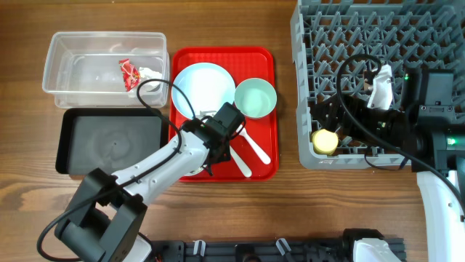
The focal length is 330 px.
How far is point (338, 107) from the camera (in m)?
0.558
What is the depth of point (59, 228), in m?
0.444
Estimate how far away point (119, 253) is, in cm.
43.8
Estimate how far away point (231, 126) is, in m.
0.683
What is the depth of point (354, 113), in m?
0.551
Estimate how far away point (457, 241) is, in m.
0.394
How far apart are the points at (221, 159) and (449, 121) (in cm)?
46.1
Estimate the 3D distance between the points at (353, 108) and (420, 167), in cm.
15.1
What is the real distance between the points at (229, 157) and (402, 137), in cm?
40.5
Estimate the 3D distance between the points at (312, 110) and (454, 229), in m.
0.301
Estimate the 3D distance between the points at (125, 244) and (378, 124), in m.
0.421
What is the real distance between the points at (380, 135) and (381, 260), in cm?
23.3
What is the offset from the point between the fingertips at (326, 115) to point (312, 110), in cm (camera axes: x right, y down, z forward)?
-3.7, -0.7, -3.3
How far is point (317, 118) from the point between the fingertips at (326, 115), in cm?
6.3
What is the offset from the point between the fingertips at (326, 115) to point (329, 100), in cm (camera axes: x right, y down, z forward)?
-1.7, -2.2, -7.7
